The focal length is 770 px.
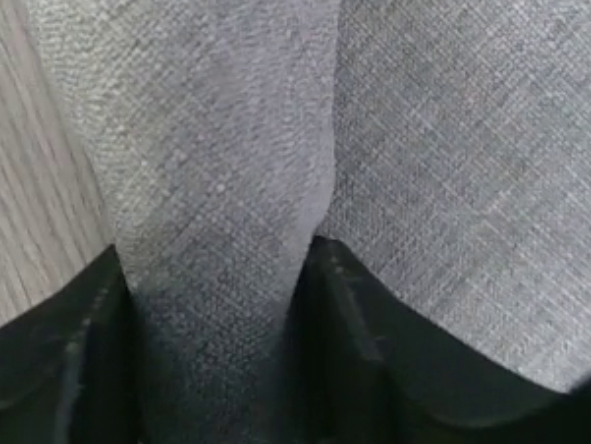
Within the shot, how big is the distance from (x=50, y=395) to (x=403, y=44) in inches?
3.66

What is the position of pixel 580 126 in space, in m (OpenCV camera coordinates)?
(0.054, -0.018, 0.148)

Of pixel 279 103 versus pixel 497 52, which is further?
pixel 497 52

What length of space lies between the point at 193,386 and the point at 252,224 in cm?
2.8

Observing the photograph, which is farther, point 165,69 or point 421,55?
point 421,55

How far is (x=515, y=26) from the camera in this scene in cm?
13.9

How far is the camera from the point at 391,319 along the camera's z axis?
0.101 metres

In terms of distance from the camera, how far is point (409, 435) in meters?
0.068

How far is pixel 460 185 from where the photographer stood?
0.150m

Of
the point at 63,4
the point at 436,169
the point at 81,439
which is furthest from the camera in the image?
the point at 436,169

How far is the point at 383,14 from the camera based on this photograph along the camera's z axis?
0.137 metres

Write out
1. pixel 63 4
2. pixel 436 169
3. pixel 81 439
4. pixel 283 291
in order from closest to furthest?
pixel 81 439 → pixel 63 4 → pixel 283 291 → pixel 436 169

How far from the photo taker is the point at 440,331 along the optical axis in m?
0.098

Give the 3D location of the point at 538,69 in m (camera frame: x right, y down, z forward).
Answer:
(0.045, -0.028, 0.143)

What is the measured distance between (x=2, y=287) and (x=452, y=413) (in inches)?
4.36

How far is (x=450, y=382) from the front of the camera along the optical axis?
0.265 ft

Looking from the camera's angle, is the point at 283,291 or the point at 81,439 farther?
the point at 283,291

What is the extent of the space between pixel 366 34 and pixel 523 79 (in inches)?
1.21

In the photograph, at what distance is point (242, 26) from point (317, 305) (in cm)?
4.6

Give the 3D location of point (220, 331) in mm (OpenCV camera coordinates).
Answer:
(-12, 17, 123)

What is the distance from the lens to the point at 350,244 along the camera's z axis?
0.153 m

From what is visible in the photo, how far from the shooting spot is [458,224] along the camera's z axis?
0.153 meters

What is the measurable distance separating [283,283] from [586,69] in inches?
2.74
